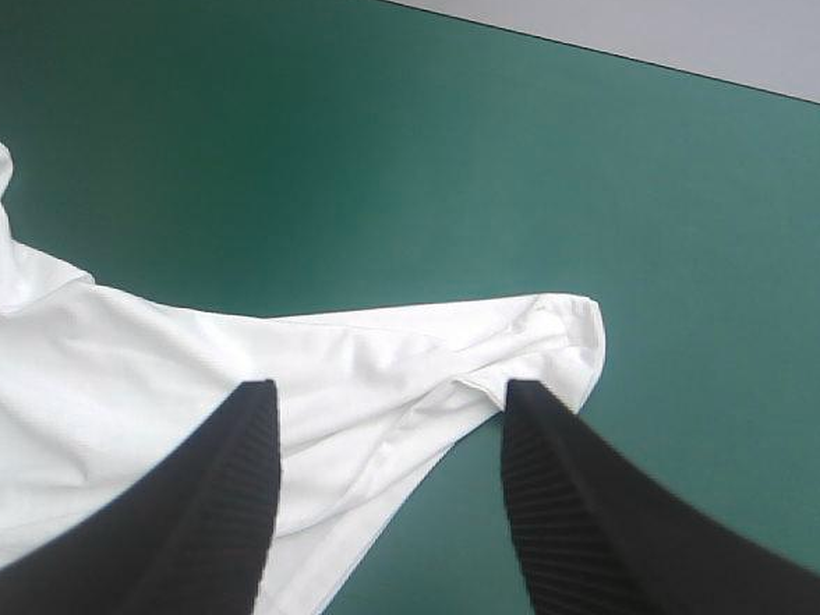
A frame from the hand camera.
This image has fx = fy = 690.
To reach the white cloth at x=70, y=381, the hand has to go left.
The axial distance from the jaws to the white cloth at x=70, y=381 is 28.9 centimeters.
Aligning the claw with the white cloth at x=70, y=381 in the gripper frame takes 20.3 centimeters left and 16.9 centimeters down.
